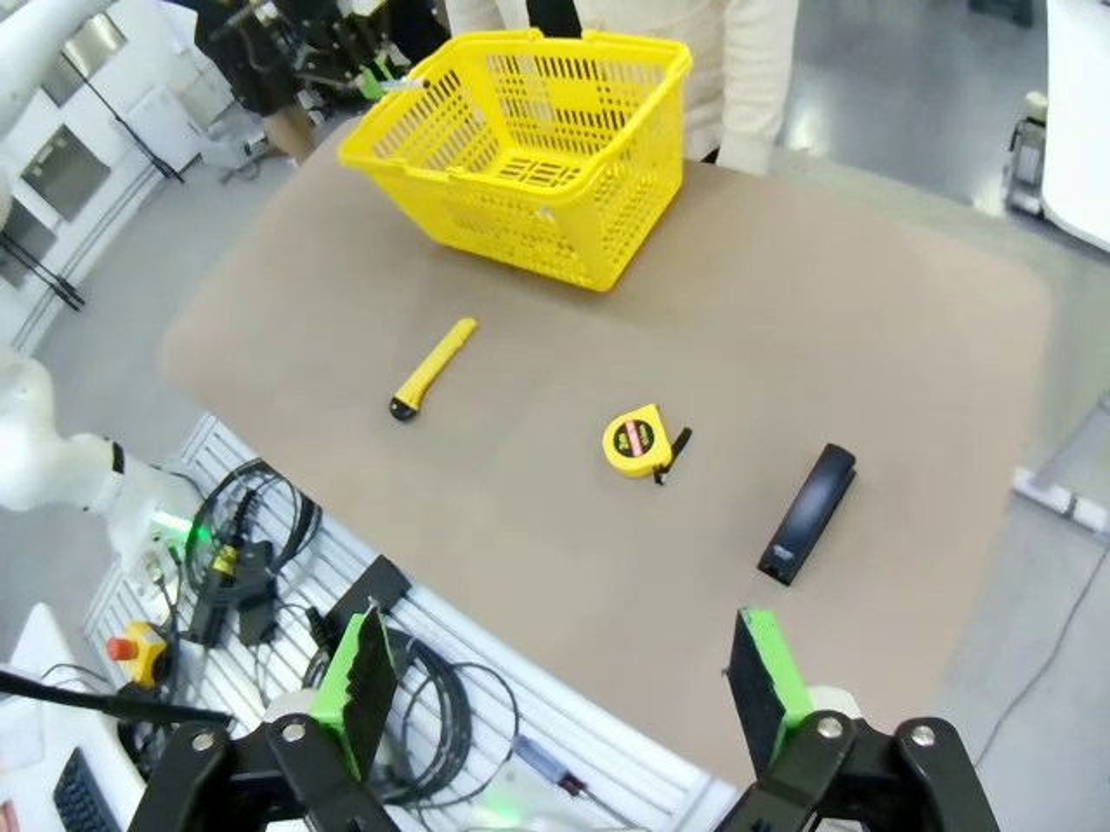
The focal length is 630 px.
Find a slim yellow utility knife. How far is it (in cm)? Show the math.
Pixel: (406, 403)
Edges: (396, 418), (464, 320)
Apparent size = sqrt((464 - 396)**2 + (418 - 320)**2) = 119 px
True size ~ 14.1 cm
Depth = focal length * true size / apparent size = 630 * 14.1 / 119 = 74.6 cm
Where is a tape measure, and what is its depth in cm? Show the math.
Pixel: (637, 449)
Edges: (609, 422), (674, 459)
Apparent size = sqrt((674 - 609)**2 + (459 - 422)**2) = 75 px
True size ~ 7.1 cm
Depth = focal length * true size / apparent size = 630 * 7.1 / 75 = 59.6 cm
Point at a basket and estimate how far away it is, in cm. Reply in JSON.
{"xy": [533, 156], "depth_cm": 80.0}
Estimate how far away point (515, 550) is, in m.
0.62
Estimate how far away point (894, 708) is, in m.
0.41
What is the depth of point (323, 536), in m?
0.75
